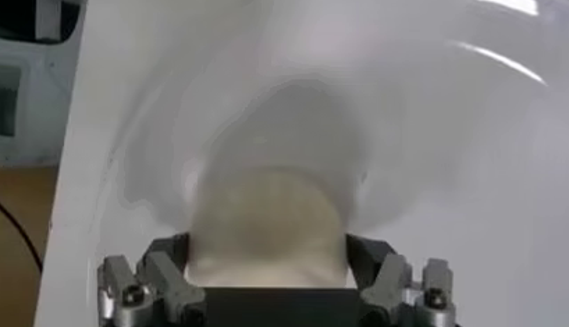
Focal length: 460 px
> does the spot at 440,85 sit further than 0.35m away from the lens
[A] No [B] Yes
A
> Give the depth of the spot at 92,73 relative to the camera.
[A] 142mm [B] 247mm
B
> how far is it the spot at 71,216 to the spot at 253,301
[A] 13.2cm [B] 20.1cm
A
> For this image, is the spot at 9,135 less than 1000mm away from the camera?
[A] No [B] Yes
B
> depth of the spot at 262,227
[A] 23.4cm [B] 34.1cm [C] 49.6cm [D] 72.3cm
A
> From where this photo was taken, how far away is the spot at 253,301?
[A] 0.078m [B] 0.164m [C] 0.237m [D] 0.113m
B
